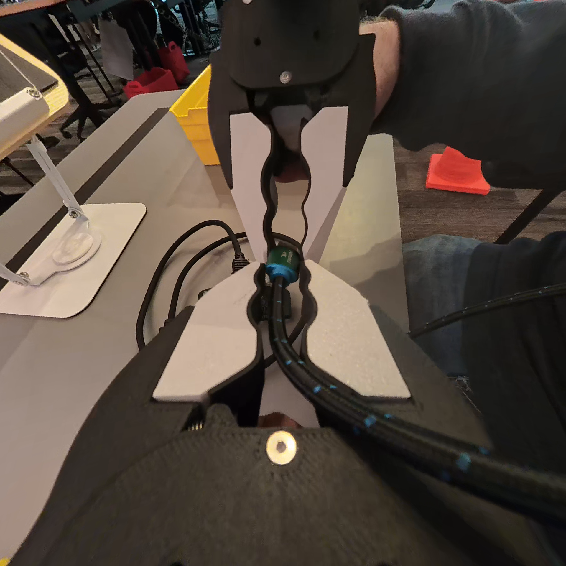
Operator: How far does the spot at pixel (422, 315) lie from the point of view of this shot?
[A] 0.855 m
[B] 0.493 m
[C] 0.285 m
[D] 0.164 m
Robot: [C]
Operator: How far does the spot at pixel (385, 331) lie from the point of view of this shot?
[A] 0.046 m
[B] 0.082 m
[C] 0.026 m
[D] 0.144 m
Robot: [B]
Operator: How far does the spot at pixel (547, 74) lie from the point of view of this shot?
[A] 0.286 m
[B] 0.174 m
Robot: [B]
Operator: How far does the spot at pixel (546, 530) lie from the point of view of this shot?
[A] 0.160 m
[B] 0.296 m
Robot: [A]
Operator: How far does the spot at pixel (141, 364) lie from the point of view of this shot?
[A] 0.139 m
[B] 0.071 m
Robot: [B]
